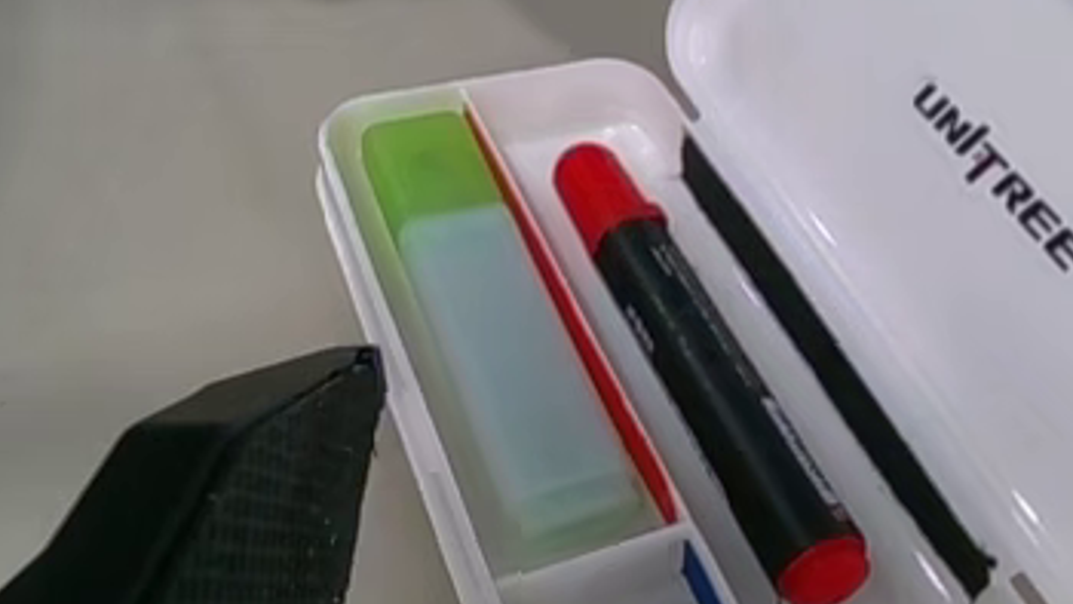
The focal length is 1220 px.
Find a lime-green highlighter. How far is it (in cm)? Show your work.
Location: (565, 479)
Edges: (440, 354), (554, 309)
Size in the image = sqrt((554 - 440)^2 + (354 - 309)^2) = 123 px
True size: about 2.6 cm
Distance = focal length * true size / size in the image = 1220 * 2.6 / 123 = 25.8 cm
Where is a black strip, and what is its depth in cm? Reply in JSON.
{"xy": [862, 415], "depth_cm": 25.7}
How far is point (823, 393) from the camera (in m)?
0.27
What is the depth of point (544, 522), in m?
0.23
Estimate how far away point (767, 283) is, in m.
0.28
